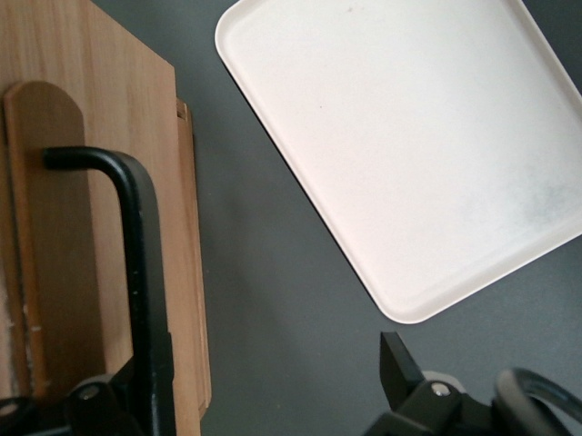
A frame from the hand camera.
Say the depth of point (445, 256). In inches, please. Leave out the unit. 14.3
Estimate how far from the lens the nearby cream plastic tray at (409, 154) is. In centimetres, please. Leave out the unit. 35.8
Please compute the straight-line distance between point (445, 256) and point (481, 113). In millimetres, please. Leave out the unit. 148
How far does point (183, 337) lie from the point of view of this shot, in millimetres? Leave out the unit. 222
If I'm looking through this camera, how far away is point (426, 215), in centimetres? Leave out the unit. 36.1
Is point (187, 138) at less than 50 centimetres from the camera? Yes
